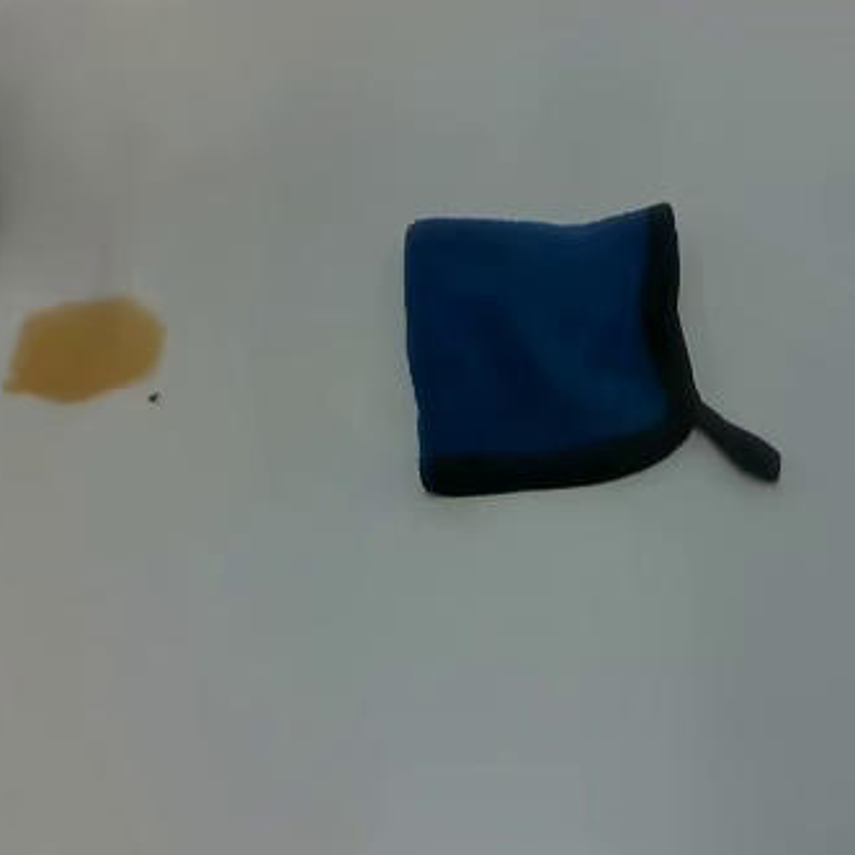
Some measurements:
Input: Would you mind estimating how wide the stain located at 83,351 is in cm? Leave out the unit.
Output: 6
